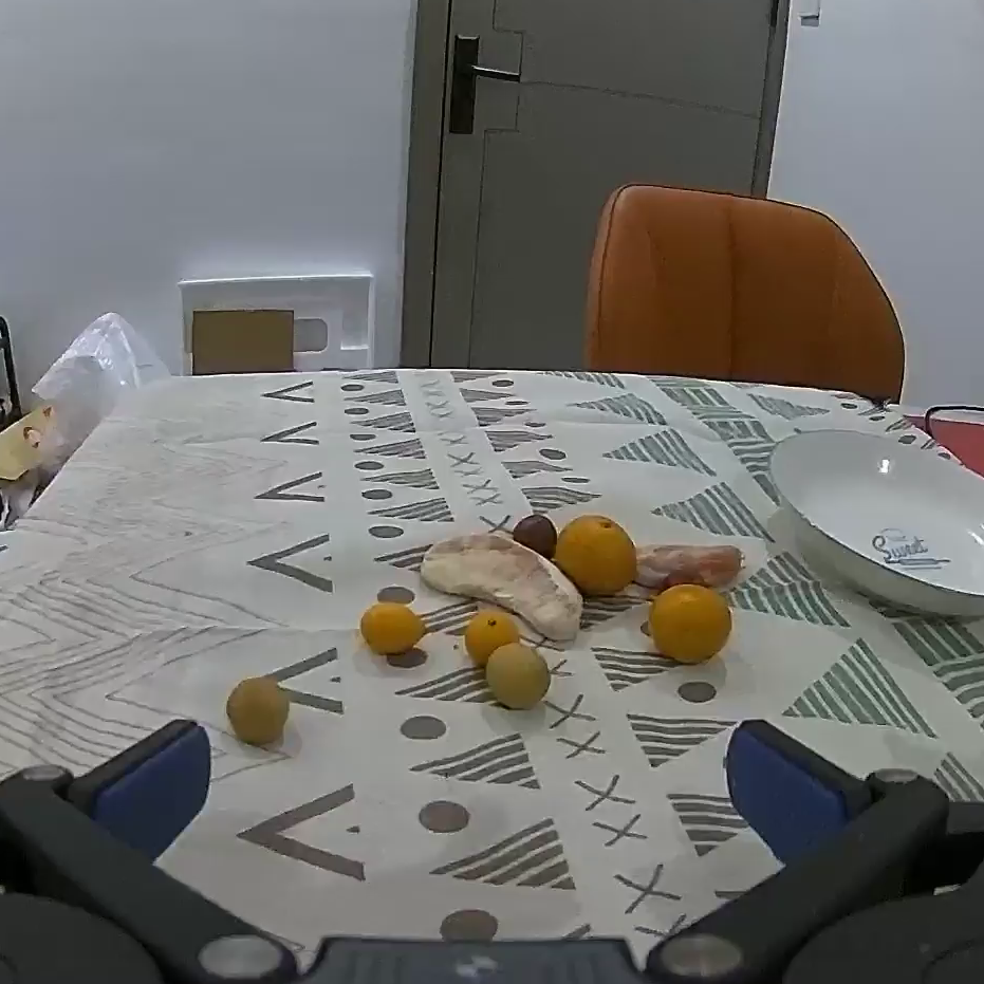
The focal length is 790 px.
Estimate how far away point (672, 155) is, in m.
1.703
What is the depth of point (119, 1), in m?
1.327
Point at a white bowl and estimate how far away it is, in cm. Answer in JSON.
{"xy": [905, 523], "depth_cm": 48.8}
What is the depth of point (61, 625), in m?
0.348
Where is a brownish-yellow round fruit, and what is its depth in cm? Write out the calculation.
Position in the image: (688, 614)
Edges: (690, 585), (690, 663)
Size in pixels = 663 - 585 = 78 px
Physical size: about 3.6 cm
Distance = focal length * physical size / size in pixels = 790 * 3.6 / 78 = 36.5 cm
